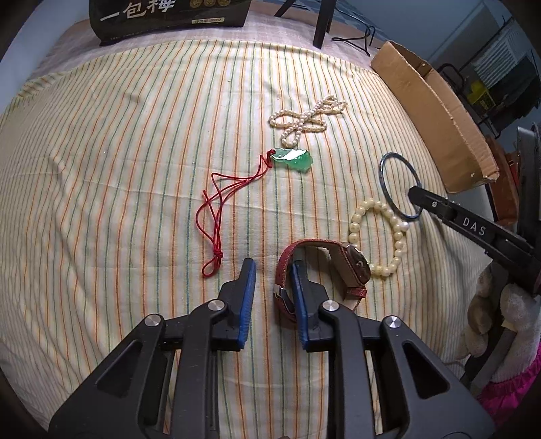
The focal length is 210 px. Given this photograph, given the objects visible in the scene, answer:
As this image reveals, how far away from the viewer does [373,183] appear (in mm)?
166

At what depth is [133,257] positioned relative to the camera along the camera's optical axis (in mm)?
104

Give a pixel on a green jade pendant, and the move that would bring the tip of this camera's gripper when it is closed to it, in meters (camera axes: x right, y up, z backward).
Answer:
[294, 159], offset (0.017, 0.076, -0.021)

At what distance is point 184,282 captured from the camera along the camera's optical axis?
10.9 cm

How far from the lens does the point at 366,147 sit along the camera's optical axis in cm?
17.7

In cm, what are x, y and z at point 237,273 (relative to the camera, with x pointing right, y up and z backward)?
(-2.0, -3.5, -11.9)

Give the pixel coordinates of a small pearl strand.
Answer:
[306,117]

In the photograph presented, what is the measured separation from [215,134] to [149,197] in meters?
0.065

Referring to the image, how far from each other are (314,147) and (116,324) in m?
0.193

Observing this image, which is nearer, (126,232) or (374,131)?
(126,232)

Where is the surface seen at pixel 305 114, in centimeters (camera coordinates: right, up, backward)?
(3.0, 8.8, -16.9)

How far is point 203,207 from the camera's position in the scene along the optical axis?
0.409 ft

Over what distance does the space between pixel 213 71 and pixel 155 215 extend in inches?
5.86

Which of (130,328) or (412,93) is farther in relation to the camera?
(412,93)

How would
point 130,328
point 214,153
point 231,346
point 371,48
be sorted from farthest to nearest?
point 371,48 → point 214,153 → point 130,328 → point 231,346

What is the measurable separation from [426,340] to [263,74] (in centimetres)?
31.5

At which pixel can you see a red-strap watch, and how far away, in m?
(324, 269), 0.132 m

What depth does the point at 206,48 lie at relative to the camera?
0.567 feet

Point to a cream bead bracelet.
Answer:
(396, 236)

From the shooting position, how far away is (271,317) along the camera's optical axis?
11.6cm

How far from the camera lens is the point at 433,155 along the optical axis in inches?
8.32
